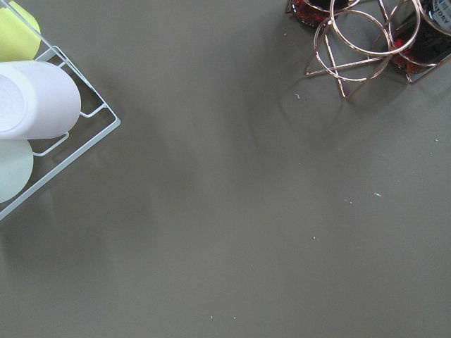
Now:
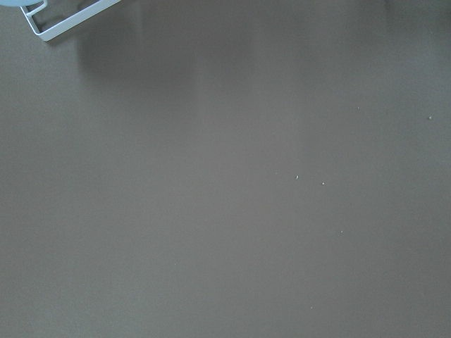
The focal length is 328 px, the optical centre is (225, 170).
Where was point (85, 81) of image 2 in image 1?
[13, 270]
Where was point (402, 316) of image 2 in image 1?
out of view
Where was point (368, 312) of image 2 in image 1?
out of view
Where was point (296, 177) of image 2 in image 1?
[210, 316]
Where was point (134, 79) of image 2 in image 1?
[56, 259]
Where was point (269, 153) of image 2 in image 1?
[183, 299]
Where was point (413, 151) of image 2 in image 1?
[306, 270]
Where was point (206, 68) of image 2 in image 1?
[116, 236]
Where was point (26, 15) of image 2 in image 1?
out of view
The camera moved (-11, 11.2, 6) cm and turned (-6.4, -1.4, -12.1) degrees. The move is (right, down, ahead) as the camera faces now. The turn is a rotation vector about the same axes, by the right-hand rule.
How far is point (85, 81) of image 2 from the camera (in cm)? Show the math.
In image 1: (13, 270)
Lens distortion: small
Corrected for the turn = (13, 270) rotated by (6.4, 1.4, 12.1) degrees = (16, 186)
Parallax in y = 186 − 81 = 105 px
Pixels from centre = 186 − 170 = 16 px
Depth = (focal length × move down − pixels from centre × move ahead) ÷ parallax = (328 × 11.2 − 16 × 6) ÷ 105 = (3673.6 − 96) ÷ 105 = 3577.6 ÷ 105 = 34.1 cm
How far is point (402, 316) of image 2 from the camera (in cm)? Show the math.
In image 1: out of view, so can't triangulate
Depth by eye ≈ 32.7 cm
